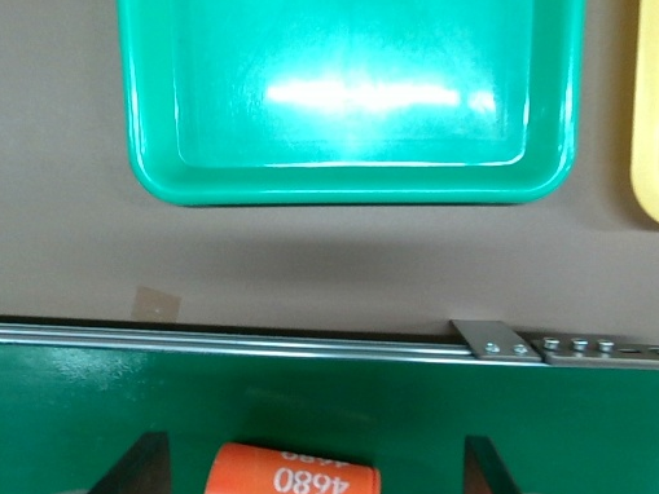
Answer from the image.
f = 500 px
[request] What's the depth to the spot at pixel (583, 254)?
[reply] 12in
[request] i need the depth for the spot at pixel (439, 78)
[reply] 12in
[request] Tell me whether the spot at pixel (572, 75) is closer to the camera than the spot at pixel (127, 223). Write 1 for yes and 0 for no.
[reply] 1
